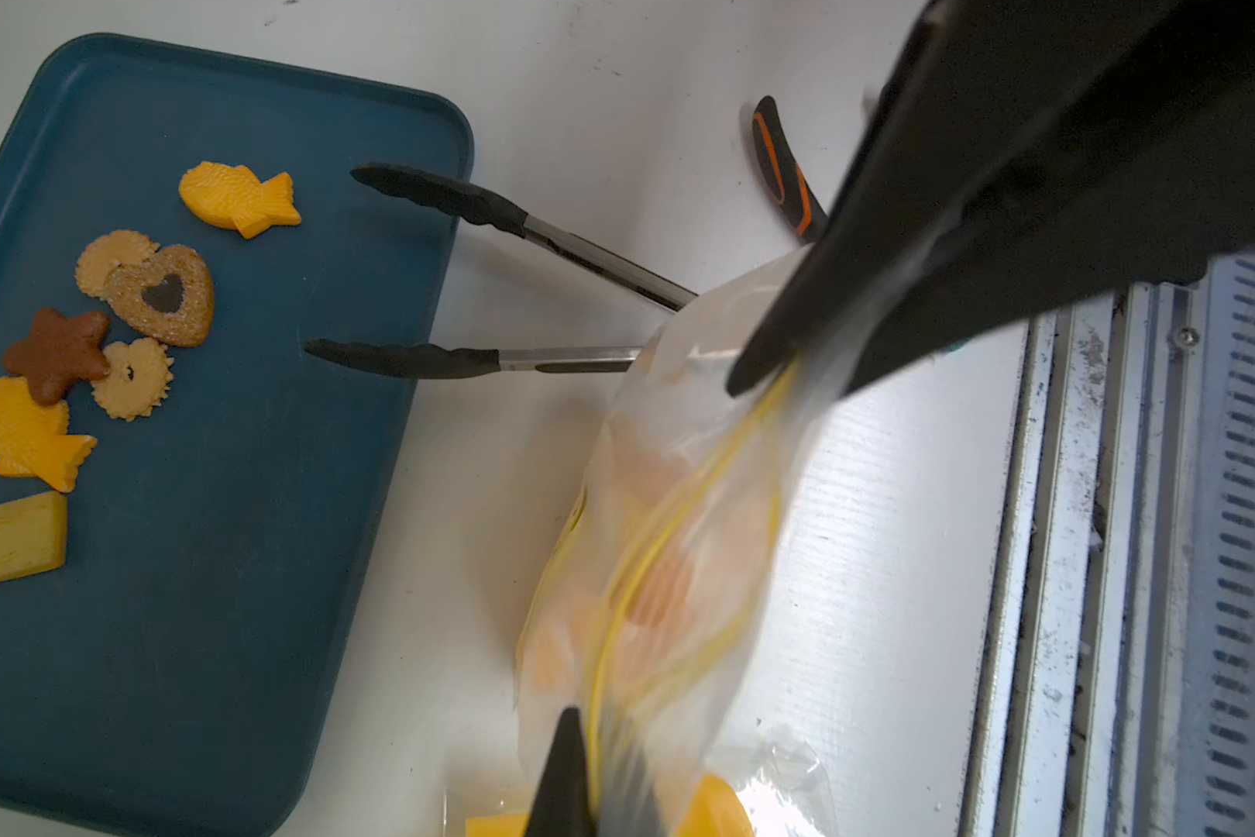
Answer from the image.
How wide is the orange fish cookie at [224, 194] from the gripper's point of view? 0.035 metres
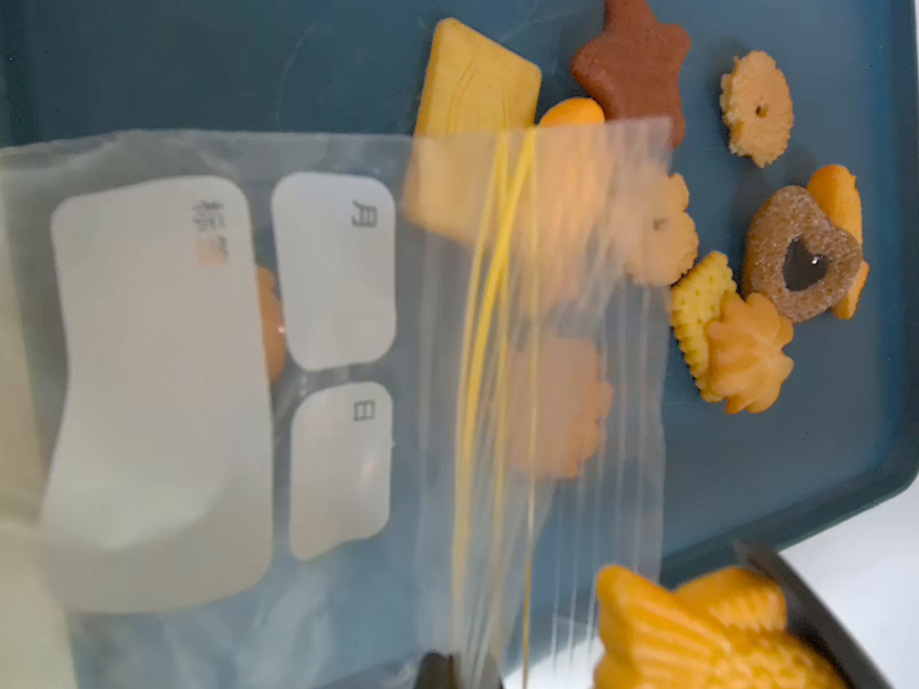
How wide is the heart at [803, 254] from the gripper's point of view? 0.046 metres
